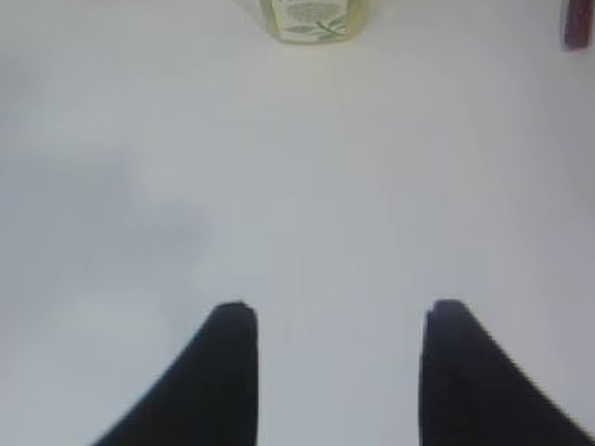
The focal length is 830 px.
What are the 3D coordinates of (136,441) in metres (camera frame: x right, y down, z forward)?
(-0.016, 0.021, 0.085)

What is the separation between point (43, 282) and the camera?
1.528 ft

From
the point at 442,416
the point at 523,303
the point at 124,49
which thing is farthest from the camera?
the point at 124,49

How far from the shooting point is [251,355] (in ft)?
0.360

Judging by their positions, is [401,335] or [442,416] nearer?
[442,416]

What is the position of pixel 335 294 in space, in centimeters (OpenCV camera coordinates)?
(2.1, 3.8, 45.4)

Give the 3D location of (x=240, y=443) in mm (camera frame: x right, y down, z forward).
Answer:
(-7, 27, 106)

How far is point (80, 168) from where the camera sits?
1.564ft

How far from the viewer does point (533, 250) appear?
45.1 cm

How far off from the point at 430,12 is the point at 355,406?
22.8 cm

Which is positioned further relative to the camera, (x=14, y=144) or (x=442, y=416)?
(x=14, y=144)

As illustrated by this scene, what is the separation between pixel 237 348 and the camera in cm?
10.4

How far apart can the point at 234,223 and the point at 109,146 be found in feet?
0.283

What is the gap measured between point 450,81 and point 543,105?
0.177ft

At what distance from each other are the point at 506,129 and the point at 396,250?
9.4cm

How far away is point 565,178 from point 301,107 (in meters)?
0.153

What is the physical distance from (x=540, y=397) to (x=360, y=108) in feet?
1.278

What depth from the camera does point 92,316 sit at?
460 millimetres

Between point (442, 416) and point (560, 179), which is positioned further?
point (560, 179)

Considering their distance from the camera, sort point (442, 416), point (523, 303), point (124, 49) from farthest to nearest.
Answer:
point (124, 49) > point (523, 303) > point (442, 416)

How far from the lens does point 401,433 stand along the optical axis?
1.439 feet

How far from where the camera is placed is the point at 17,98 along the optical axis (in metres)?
0.487

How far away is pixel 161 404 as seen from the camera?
9.1 cm
